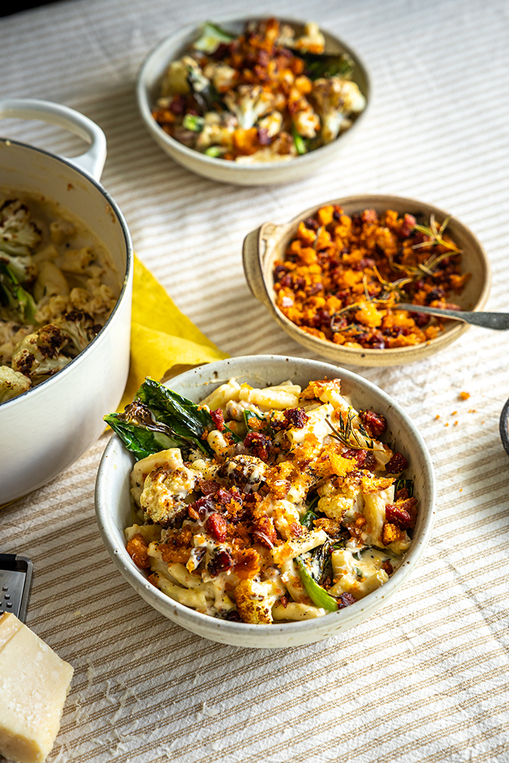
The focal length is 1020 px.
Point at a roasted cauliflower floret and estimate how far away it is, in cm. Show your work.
Location: (53, 346)
Endpoints: (14, 369), (92, 320)
Span in pixels = √((92 − 14)² + (369 − 320)²) = 92 px
Actual span ≈ 5.3 cm
Depth = focal length × actual span / span in pixels = 1020 × 5.3 / 92 = 58.8 cm
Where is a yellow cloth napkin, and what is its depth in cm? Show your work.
Location: (161, 336)
Endpoints: (135, 255), (167, 376)
Span in pixels = √((167 − 135)² + (376 − 255)²) = 125 px
Actual span ≈ 7.9 cm
Depth = focal length × actual span / span in pixels = 1020 × 7.9 / 125 = 64.5 cm
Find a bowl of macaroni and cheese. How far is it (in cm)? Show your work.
Location: (265, 498)
Endpoints: (95, 493), (434, 503)
Span in pixels = √((434 − 95)² + (503 − 493)²) = 339 px
Actual span ≈ 17.4 cm
Depth = focal length × actual span / span in pixels = 1020 × 17.4 / 339 = 52.4 cm
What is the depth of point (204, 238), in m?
0.733
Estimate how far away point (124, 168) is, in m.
0.773
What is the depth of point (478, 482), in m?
0.595
